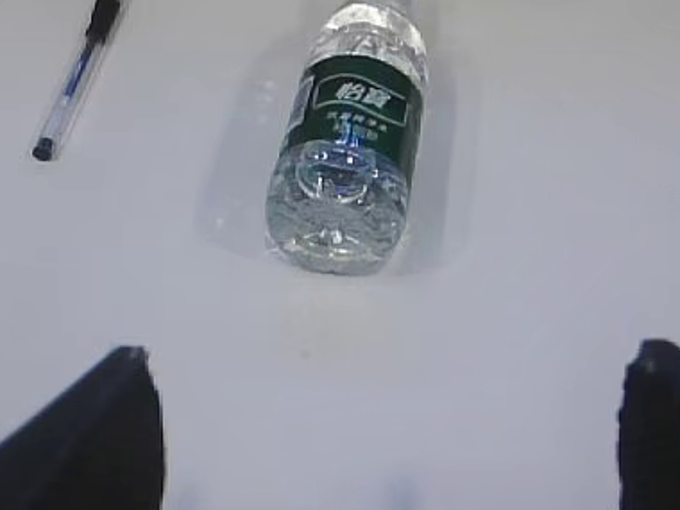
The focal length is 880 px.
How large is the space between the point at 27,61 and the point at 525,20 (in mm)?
272

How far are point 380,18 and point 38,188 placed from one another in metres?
0.180

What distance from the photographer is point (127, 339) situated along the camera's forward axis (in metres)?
0.376

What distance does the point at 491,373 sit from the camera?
36.2 centimetres

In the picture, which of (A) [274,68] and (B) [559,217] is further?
(A) [274,68]

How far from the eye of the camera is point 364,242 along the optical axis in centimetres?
36.4

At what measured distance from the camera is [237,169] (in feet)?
1.400

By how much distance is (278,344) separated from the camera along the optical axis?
0.372 m

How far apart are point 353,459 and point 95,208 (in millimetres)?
170

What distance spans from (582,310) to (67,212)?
0.237 m

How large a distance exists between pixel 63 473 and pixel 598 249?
1.111ft

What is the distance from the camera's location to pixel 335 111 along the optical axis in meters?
0.369

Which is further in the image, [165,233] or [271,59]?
[271,59]

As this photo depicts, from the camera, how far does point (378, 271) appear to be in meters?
0.391

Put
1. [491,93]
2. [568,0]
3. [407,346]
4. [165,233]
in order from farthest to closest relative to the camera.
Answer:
[568,0], [491,93], [165,233], [407,346]

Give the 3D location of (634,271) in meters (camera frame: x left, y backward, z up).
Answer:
(-0.132, -0.388, -0.007)

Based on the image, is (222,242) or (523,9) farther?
(523,9)

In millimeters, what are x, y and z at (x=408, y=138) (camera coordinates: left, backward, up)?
(-30, -379, 51)

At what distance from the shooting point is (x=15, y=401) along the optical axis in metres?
0.361

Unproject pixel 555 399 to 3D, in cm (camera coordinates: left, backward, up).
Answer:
(-8.7, -35.5, -5.8)

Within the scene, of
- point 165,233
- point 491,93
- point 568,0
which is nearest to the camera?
point 165,233

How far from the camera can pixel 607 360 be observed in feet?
1.194
